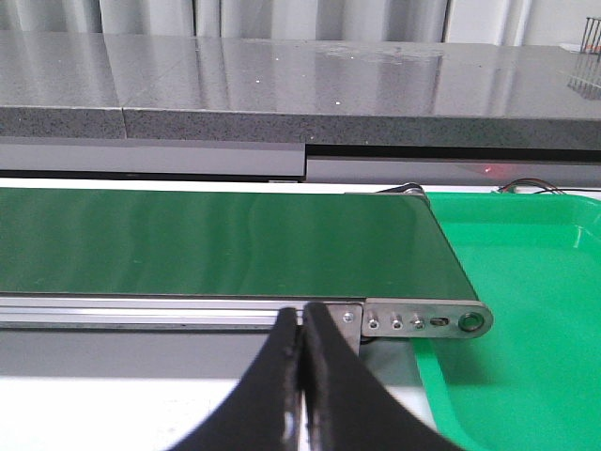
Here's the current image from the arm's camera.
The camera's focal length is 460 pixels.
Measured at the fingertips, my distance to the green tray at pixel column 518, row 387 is 26 centimetres.
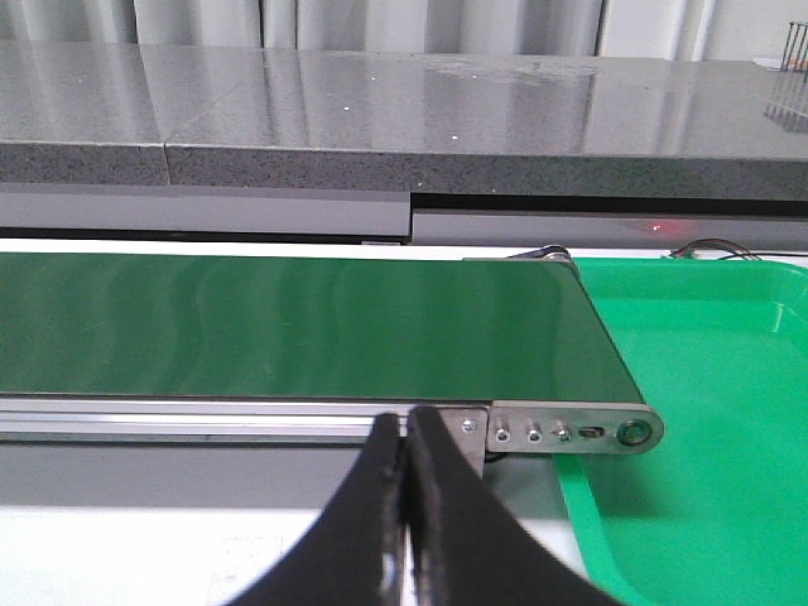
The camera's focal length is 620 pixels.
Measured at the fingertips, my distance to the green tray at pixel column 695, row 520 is 26 centimetres.
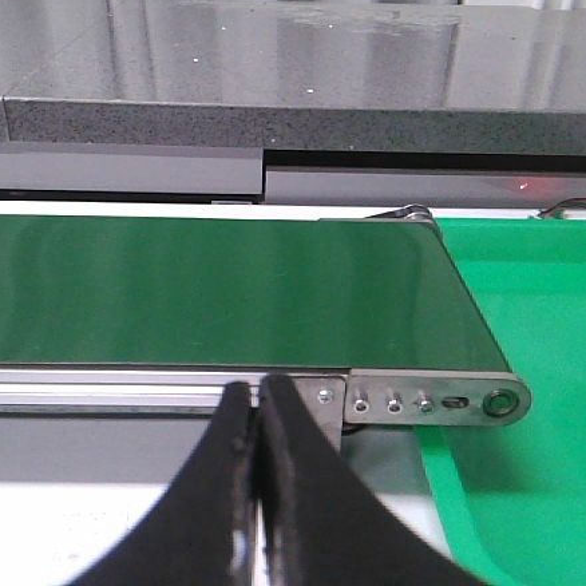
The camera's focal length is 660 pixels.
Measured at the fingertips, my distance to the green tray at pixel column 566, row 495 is 26 centimetres.
